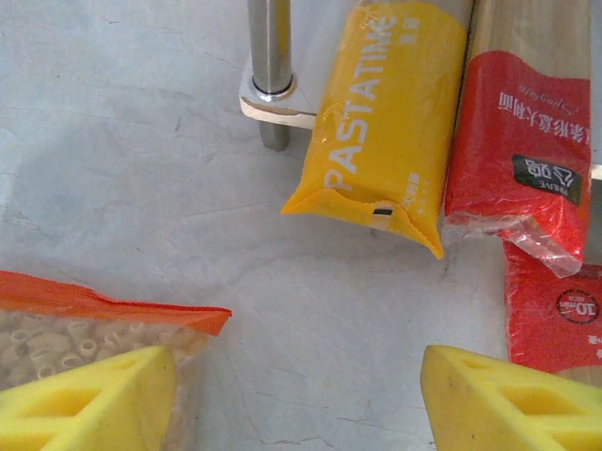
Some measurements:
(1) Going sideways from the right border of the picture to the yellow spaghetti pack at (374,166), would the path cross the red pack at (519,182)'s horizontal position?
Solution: yes
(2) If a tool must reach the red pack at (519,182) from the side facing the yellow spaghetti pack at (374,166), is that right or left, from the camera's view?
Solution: left
